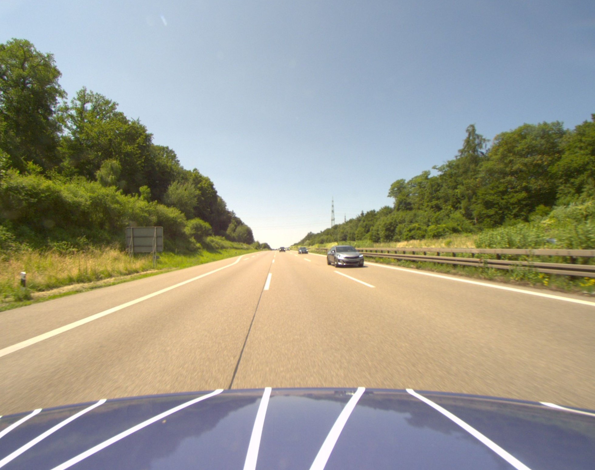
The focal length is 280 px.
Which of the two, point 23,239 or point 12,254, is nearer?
point 12,254

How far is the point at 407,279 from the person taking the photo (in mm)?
12995

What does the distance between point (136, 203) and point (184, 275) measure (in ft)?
57.2

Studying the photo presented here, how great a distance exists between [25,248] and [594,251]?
2266 centimetres

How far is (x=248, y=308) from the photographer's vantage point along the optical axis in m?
7.30

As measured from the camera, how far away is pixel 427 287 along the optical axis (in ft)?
34.7

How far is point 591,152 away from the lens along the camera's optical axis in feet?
189

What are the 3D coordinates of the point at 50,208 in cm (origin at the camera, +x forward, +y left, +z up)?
(1702, 1681, 179)

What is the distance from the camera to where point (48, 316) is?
6.63m

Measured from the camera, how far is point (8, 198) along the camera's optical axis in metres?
15.3

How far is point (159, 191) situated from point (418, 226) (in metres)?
70.5

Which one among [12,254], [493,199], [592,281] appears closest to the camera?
[592,281]

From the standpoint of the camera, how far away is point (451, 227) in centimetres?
6686

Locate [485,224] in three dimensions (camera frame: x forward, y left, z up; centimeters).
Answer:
(7228, -4450, 216)

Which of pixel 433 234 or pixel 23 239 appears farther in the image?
pixel 433 234

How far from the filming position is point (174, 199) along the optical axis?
59.4 m

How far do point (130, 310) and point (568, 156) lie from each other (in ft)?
264

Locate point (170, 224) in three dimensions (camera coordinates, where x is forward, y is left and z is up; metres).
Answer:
(38.52, 18.81, 1.46)

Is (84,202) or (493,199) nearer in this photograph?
(84,202)

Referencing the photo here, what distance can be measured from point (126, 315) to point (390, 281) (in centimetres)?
995

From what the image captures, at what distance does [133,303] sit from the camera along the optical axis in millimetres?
8138

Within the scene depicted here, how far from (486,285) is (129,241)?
2295 centimetres

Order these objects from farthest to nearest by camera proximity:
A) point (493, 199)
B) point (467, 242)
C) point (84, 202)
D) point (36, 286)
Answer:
1. point (493, 199)
2. point (467, 242)
3. point (84, 202)
4. point (36, 286)
